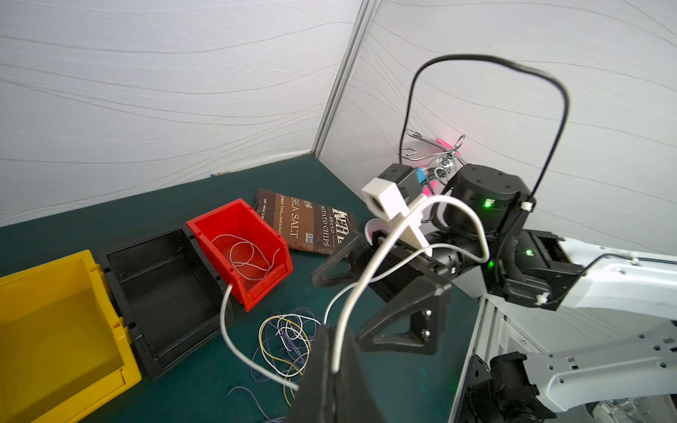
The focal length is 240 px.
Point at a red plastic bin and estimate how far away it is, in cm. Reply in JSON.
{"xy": [233, 219], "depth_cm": 51.3}
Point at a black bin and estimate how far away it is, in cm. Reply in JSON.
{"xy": [165, 282], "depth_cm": 41.2}
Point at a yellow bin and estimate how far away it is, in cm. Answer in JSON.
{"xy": [69, 366], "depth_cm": 30.5}
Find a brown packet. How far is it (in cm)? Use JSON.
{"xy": [313, 226], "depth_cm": 60.7}
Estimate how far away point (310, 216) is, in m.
0.624
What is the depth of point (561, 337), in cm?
61.9
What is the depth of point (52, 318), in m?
0.328
